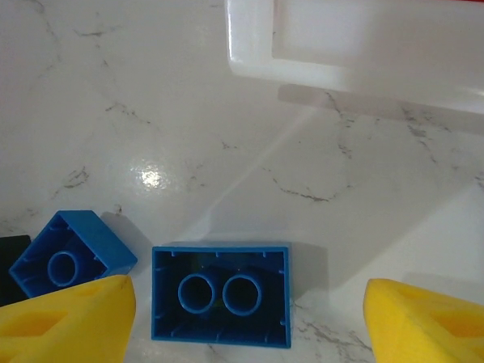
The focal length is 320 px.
> The gripper is over the smaller blue brick at column 70, row 261 and must go to the blue two-hole brick at column 221, row 294. Which way across the image should it move, right or left?
right
> If a sideways scanning beam hits the smaller blue brick at column 70, row 261 after the blue two-hole brick at column 221, row 294, is it travelling toward the left or right?
left
